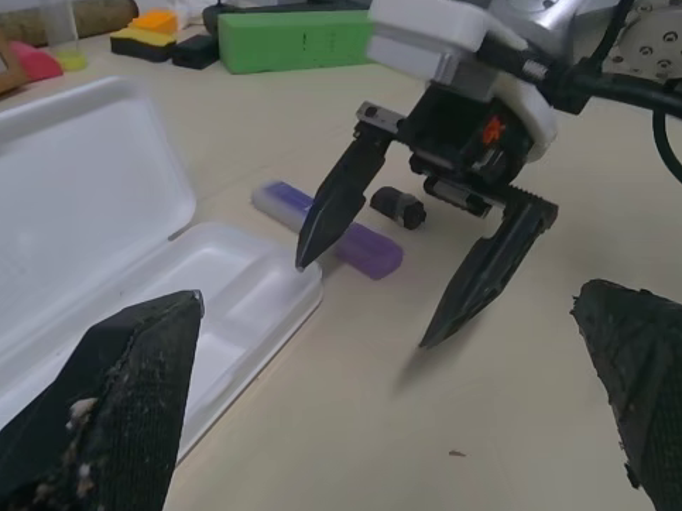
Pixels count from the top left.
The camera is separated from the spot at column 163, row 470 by 0.079 m.
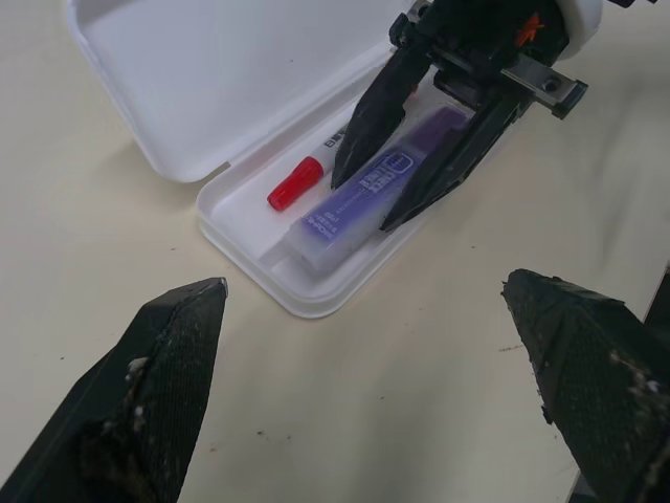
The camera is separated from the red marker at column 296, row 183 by 0.212 m.
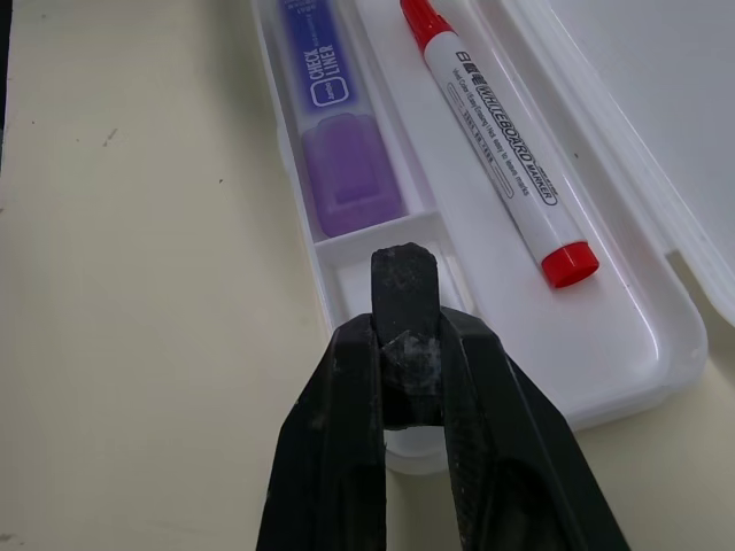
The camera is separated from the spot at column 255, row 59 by 0.182 m.
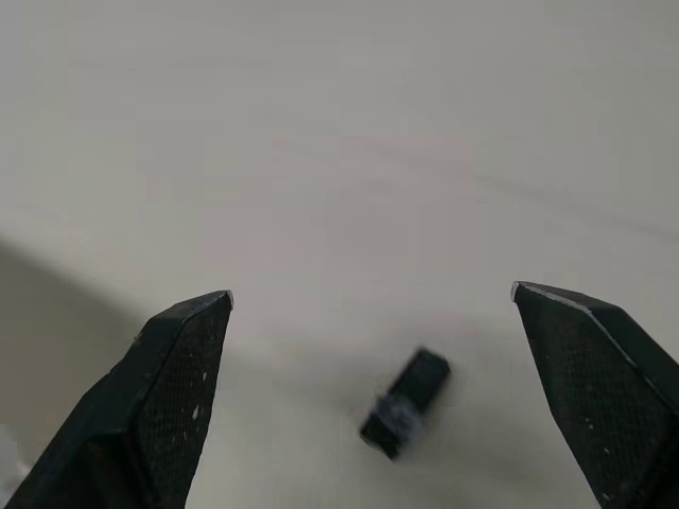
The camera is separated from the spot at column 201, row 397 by 0.081 m.
